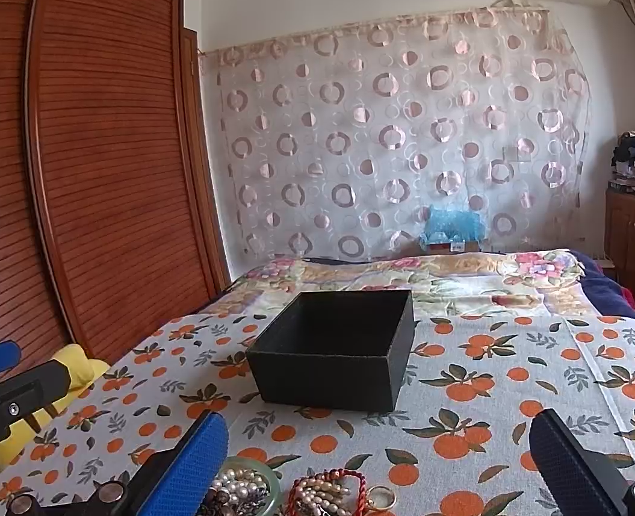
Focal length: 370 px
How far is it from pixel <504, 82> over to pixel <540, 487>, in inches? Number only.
85

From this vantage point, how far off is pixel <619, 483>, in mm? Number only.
47

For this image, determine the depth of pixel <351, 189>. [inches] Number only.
87

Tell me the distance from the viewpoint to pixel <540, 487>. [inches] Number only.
7

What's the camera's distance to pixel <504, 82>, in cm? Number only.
175

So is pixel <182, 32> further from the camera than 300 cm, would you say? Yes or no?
no

